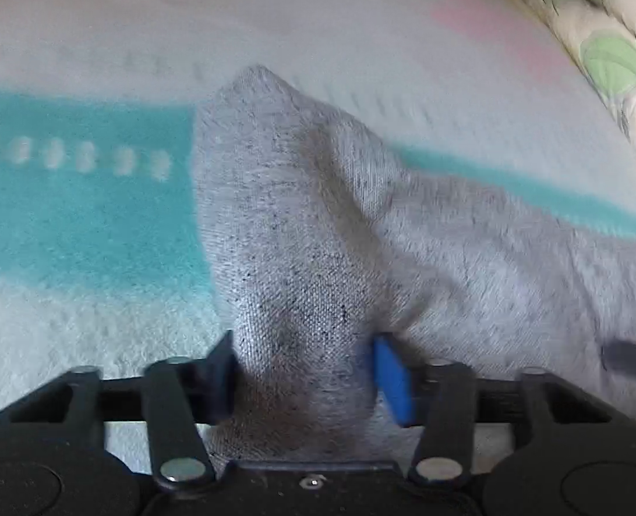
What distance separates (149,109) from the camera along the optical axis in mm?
215

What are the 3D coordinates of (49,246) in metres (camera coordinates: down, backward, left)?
(-0.004, -0.155, 0.110)

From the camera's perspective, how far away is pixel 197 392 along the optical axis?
0.327 ft

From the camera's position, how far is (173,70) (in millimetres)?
239

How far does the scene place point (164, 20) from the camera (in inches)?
10.31

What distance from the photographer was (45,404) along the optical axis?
7.6 centimetres

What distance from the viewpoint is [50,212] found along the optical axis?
162 millimetres

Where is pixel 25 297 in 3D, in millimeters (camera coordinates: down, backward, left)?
(16, -140, 113)

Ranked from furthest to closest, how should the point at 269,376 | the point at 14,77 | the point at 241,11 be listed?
the point at 241,11, the point at 14,77, the point at 269,376

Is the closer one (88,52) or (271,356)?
(271,356)

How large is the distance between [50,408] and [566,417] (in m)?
0.11

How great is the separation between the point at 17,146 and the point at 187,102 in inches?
3.92

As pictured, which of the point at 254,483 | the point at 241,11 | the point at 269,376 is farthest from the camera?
the point at 241,11

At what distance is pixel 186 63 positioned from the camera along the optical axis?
0.812 ft

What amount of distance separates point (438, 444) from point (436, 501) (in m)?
0.01

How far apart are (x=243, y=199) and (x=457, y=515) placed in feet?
0.45

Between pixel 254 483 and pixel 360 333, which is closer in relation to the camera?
pixel 254 483

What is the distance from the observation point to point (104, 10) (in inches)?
9.56

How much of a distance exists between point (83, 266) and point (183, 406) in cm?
10.4

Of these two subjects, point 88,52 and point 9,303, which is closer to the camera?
point 9,303

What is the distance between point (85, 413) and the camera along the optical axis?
0.07 meters

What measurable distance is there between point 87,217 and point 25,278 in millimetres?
38

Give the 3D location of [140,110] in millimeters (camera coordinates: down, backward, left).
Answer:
(-79, -211, 96)
